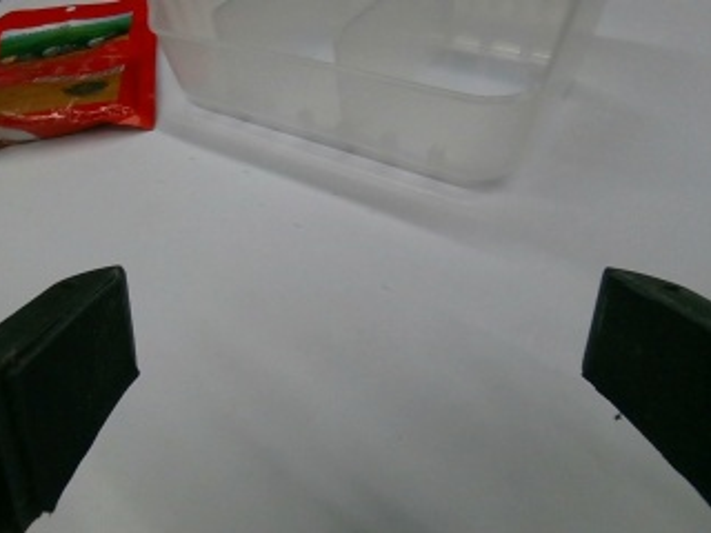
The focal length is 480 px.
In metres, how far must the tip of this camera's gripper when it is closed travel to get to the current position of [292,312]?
0.081

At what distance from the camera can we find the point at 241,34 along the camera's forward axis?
257mm

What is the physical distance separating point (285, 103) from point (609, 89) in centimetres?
17.7

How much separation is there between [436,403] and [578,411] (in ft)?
0.144

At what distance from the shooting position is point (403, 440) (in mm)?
155

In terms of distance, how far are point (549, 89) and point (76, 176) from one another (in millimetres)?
243

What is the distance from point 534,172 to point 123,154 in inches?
8.74

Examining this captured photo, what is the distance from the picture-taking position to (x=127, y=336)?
0.281ft

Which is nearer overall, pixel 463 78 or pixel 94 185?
pixel 94 185

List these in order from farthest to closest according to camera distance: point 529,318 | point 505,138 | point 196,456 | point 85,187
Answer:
point 85,187
point 505,138
point 529,318
point 196,456

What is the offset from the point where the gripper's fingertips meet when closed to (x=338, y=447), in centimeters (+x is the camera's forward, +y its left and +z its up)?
(4.2, 0.5, -5.1)

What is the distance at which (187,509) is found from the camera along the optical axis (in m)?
0.144

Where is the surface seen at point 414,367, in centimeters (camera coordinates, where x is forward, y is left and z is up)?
(17.1, -2.0, -3.5)

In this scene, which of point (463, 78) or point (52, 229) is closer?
point (52, 229)

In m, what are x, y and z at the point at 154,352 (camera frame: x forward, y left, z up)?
(0.181, 0.078, -0.033)

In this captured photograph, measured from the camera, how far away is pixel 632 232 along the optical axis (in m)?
0.206

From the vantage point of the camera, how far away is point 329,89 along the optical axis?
0.225m

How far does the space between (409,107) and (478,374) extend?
0.114 metres

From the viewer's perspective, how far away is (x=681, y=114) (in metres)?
0.256

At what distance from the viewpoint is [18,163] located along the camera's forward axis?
0.272m

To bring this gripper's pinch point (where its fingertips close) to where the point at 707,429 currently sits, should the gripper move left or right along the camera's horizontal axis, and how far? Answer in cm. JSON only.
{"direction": "right", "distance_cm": 5.4}

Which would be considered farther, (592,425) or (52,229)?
(52,229)

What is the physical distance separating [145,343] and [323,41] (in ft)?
0.771

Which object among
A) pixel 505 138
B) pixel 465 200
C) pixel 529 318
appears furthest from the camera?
pixel 465 200

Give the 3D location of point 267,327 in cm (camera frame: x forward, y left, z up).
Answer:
(18.5, 3.4, -2.4)

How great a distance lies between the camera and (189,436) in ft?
0.520

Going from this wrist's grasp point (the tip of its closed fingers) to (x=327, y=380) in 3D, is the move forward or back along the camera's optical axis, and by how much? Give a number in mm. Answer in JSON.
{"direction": "forward", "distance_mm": 57}
